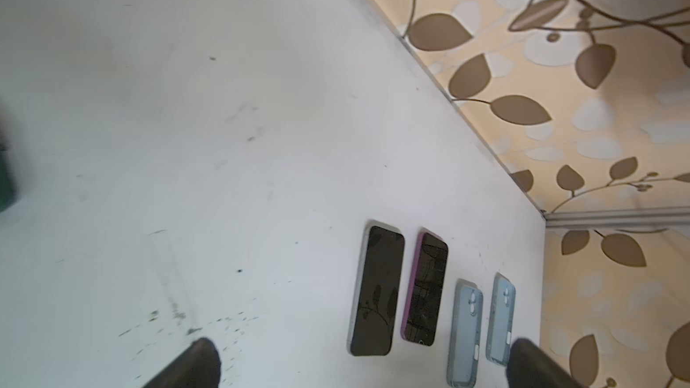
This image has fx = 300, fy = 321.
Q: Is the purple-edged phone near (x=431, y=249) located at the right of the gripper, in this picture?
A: Yes
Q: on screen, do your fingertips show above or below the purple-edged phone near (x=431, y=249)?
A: Below
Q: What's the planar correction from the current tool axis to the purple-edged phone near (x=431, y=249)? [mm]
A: Right by 109 millimetres, then down by 197 millimetres
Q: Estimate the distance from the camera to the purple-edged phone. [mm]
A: About 458 millimetres
